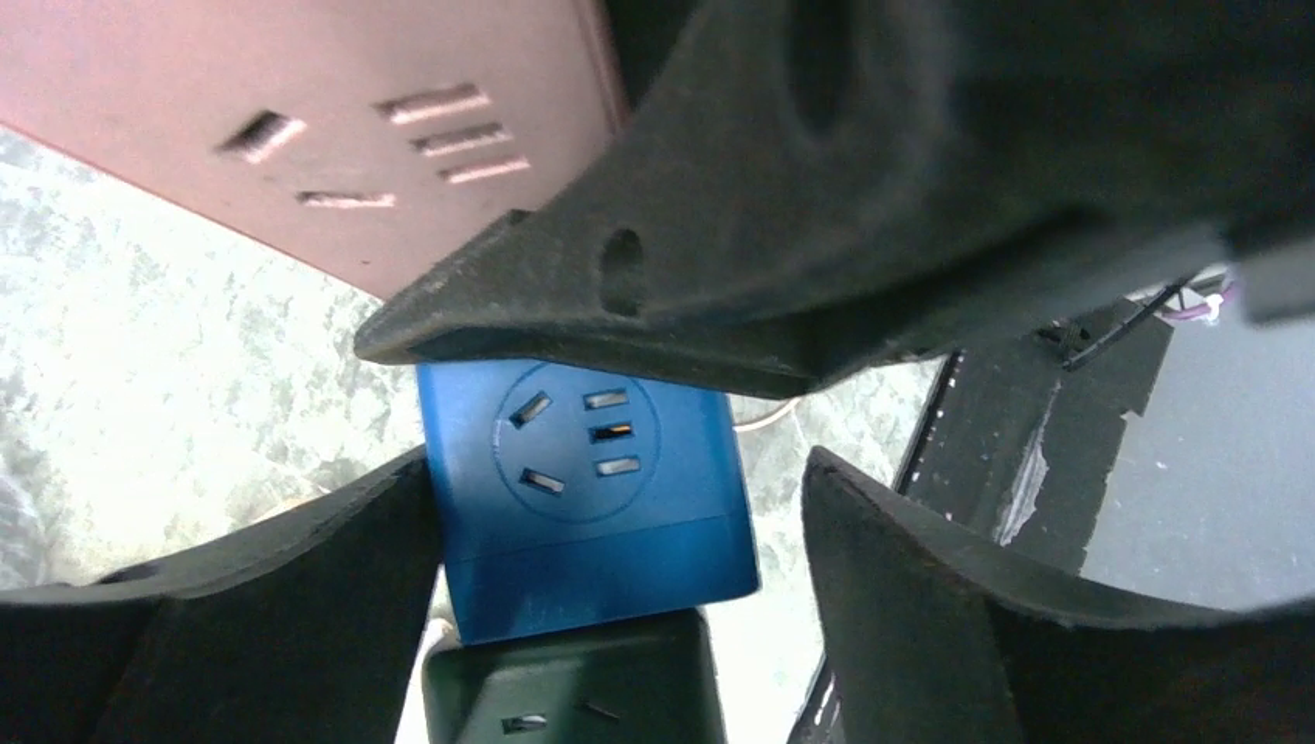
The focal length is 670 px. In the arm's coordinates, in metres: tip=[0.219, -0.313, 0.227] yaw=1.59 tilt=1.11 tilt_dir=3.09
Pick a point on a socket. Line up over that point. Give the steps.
Socket: pixel (586, 473)
Going straight down, the gripper lands at: (628, 454)
Offset right in the picture ≈ -0.011 m
Offset up in the picture ≈ -0.006 m
Picture right, in the arm's axes = (cos(yaw), sin(yaw)) = (cos(1.59), sin(1.59)) = (-0.019, 1.000)
Picture up, in the arm's axes = (-sin(yaw), cos(yaw)) = (-1.000, -0.019)
Move = offset right × picture right + offset up × picture up = -0.011 × (-0.019, 1.000) + (-0.006) × (-1.000, -0.019) = (0.006, -0.011) m
Goal = tip + move = (0.219, -0.313) + (0.006, -0.011) = (0.225, -0.324) m
Distance to move = √(0.006² + (-0.011)²) = 0.013 m
Lined up to begin with (within 0.02 m)? 0.013 < 0.02, so yes
